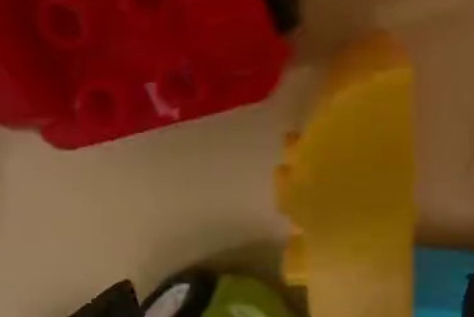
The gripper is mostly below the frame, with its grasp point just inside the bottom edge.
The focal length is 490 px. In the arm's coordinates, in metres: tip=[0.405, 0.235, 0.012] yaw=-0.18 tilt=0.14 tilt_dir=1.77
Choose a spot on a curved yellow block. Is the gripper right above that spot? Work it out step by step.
Curved yellow block: at (360, 211)
Going straight down, the gripper lands at: (304, 301)
Error right in the image ≈ 0.011 m
Error up in the image ≈ 0.020 m
Image right, in the arm's axes = (cos(yaw), sin(yaw)) = (cos(-0.18), sin(-0.18)) = (0.984, -0.179)
Image up, in the arm's axes = (-sin(yaw), cos(yaw)) = (0.179, 0.984)
Move = error right × image right + error up × image up = 0.011 × (0.984, -0.179) + 0.020 × (0.179, 0.984) = (0.014, 0.018) m
Goal = tip + move = (0.405, 0.235) + (0.014, 0.018) = (0.419, 0.253) m
Length of the move = √(0.014² + 0.018²) = 0.023 m
Lined up (within 0.02 m)? 0.023 ≥ 0.02, so no
